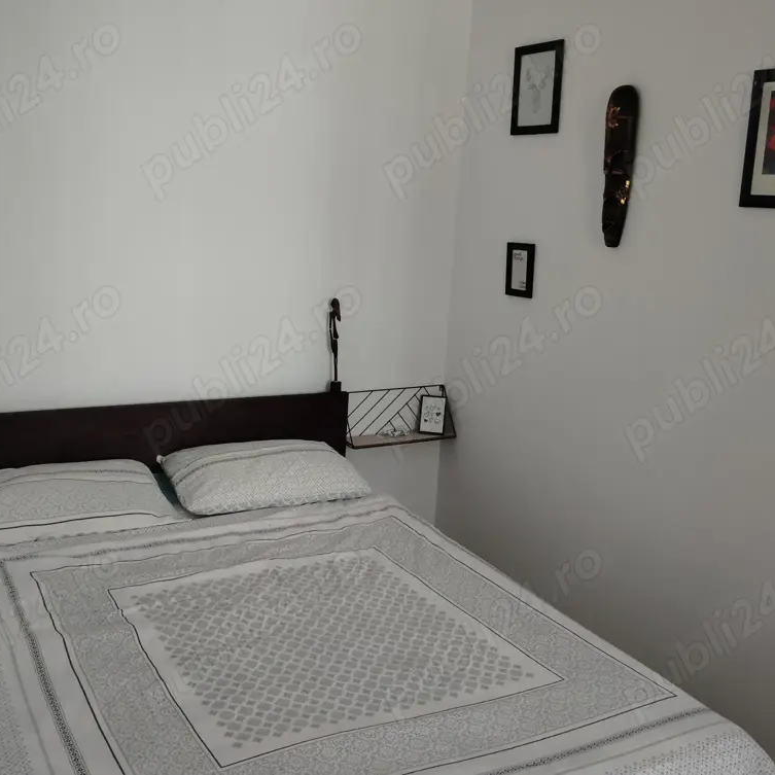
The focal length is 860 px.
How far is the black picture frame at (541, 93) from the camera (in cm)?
309.0
